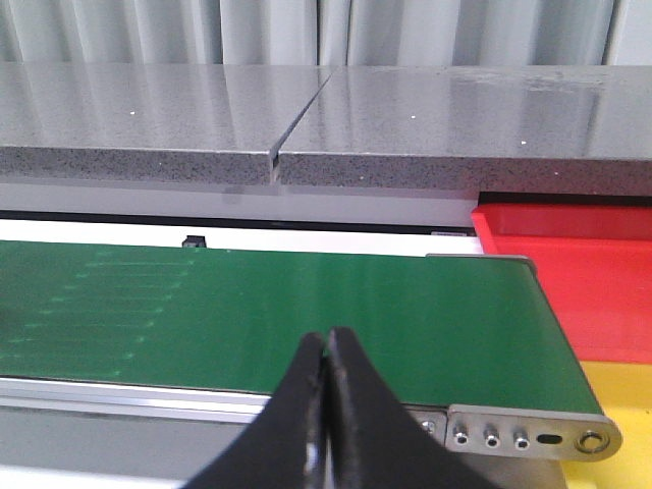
Between the yellow tray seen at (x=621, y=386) and the green conveyor belt, the closer to the fingers is the green conveyor belt.
